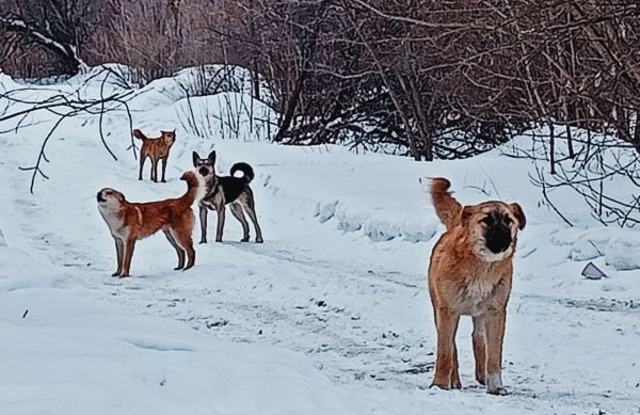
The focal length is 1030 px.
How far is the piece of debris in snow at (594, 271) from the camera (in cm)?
1025.0
